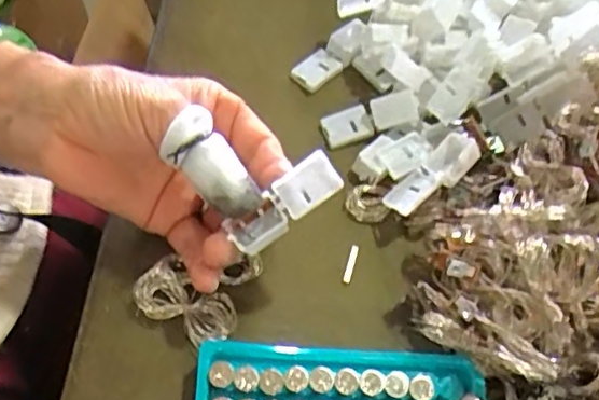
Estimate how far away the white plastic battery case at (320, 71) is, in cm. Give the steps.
Endpoints: (298, 84), (334, 56)
True size: about 2.8 cm
Size in the image = sqrt((334 - 298)^2 + (84 - 56)^2) = 46 px
Focal length: about 620 px
Distance from the camera = focal length * true size / size in the image = 620 * 2.8 / 46 = 37.7 cm
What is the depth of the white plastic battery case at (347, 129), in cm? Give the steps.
Endpoints: (323, 136), (370, 118)
True size: about 2.9 cm
Size in the image = sqrt((370 - 323)^2 + (136 - 118)^2) = 50 px
Distance from the camera = focal length * true size / size in the image = 620 * 2.9 / 50 = 36.0 cm
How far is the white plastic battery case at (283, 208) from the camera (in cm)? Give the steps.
Endpoints: (233, 243), (333, 166)
True size: about 5.7 cm
Size in the image = sqrt((333 - 233)^2 + (243 - 166)^2) = 126 px
Distance from the camera = focal length * true size / size in the image = 620 * 5.7 / 126 = 28.0 cm
